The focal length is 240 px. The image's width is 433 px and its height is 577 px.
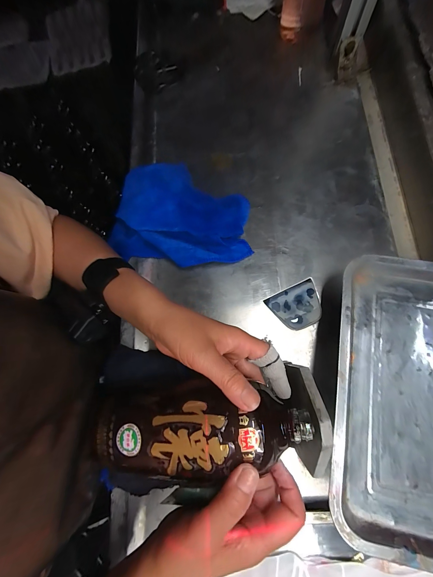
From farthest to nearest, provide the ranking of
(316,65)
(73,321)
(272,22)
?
(272,22) > (316,65) > (73,321)

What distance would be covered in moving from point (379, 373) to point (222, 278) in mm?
237

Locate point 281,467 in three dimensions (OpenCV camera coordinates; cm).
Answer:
(5.9, 16.3, 21.0)

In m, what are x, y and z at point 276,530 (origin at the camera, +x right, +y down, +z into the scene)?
(0.048, 0.192, 0.183)

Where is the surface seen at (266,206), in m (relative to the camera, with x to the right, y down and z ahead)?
(0.086, -0.138, 0.400)

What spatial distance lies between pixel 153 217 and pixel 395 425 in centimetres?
40.3

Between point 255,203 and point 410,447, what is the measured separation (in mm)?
382

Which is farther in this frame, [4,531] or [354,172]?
[354,172]

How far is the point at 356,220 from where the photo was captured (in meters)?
0.383

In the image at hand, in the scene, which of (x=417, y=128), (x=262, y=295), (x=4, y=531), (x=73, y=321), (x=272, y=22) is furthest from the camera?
(x=272, y=22)

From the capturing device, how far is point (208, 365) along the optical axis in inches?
7.66

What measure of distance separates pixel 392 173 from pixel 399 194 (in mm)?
47

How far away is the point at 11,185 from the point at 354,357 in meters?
0.426

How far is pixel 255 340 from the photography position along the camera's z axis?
9.24 inches

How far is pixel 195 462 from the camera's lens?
0.189m

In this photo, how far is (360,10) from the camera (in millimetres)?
408

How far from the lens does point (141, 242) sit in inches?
14.88

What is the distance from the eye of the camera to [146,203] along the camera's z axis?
35.6 cm

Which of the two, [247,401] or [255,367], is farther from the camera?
[255,367]

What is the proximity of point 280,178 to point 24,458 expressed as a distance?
47.5 centimetres

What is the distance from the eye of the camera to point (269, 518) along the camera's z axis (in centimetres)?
19.0

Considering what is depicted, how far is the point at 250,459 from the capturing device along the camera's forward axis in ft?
0.593

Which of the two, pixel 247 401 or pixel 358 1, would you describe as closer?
pixel 247 401
